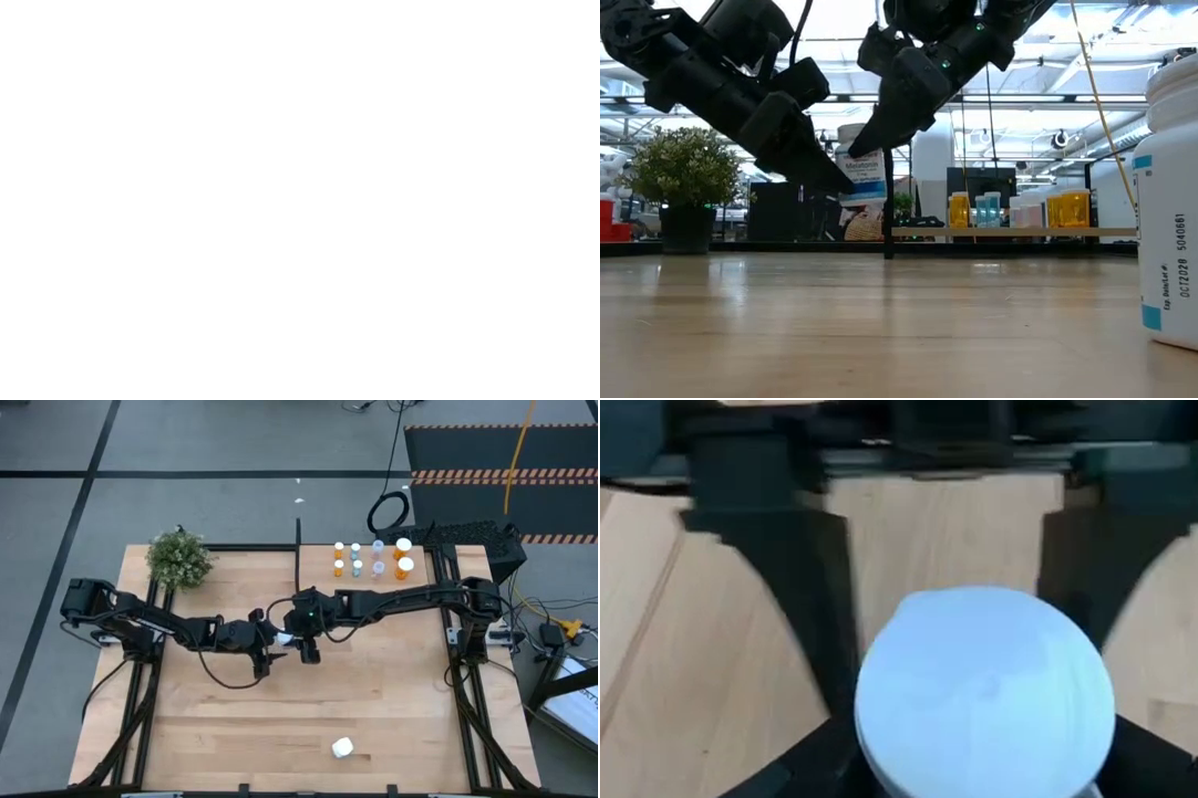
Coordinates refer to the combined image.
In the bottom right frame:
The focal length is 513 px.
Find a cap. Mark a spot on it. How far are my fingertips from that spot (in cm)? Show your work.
Where the fingertips would meet: at (964, 714), depth ≈ 10.9 cm
Cap: at (984, 702), depth ≈ 7.6 cm
Forward = object depth - fingertip depth = 7.6 - 10.9 = -3.3 cm
Right of the fingertips ≈ 0.0 cm
Down from the fingertips ≈ -0.7 cm
Straight-line distance = sqrt(forward^2 + right^2 + down^2) = sqrt((-3.3)^2 + 0.0^2 + (-0.7)^2) = 3.4 cm
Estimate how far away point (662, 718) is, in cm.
22.1
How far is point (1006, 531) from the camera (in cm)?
26.8
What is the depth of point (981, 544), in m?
0.264
